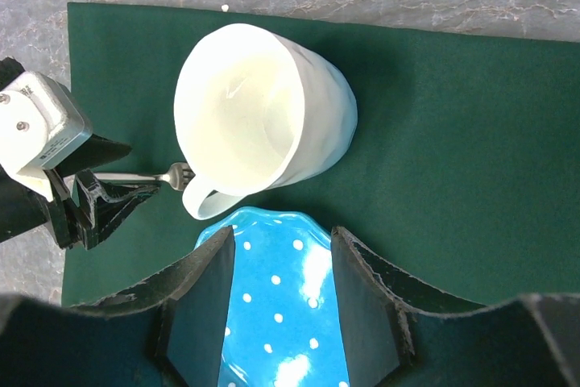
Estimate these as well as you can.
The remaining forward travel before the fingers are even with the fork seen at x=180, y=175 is 14 centimeters.
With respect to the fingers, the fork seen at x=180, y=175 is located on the left.
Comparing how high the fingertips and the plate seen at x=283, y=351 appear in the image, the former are higher.
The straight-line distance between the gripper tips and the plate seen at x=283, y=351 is 18 centimeters.
